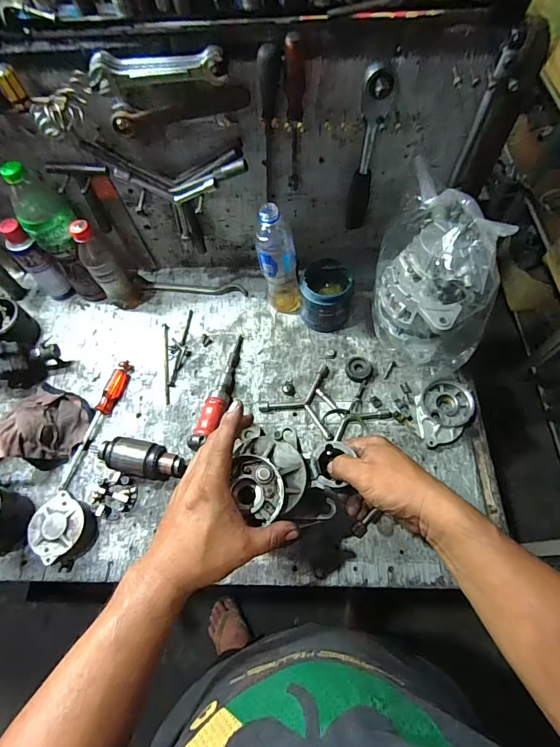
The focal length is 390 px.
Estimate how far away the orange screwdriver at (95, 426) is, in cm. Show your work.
Edge pixels: (128, 362), (64, 491)
Actual size parallel to the image plane ≈ 24.5 cm
Size in the image = √((128 - 64)² + (491 - 362)²) = 144 px
Depth = focal length × actual size / size in the image = 390 × 24.5 / 144 = 66.4 cm
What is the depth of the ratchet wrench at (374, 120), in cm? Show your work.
Edge pixels: (383, 63), (359, 228)
Actual size parallel to the image plane ≈ 24.5 cm
Size in the image = √((383 - 359)² + (228 - 63)²) = 167 px
Depth = focal length × actual size / size in the image = 390 × 24.5 / 167 = 57.2 cm
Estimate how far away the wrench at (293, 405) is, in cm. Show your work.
Edge pixels: (326, 364), (326, 440)
Actual size parallel to the image plane ≈ 12.8 cm
Size in the image = 440 - 364 = 76 px
Depth = focal length × actual size / size in the image = 390 × 12.8 / 76 = 65.7 cm
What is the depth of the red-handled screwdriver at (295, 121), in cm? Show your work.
Edge pixels: (295, 32), (294, 191)
Actual size parallel to the image plane ≈ 21.6 cm
Size in the image = √((295 - 294)² + (191 - 32)²) = 159 px
Depth = focal length × actual size / size in the image = 390 × 21.6 / 159 = 53.0 cm
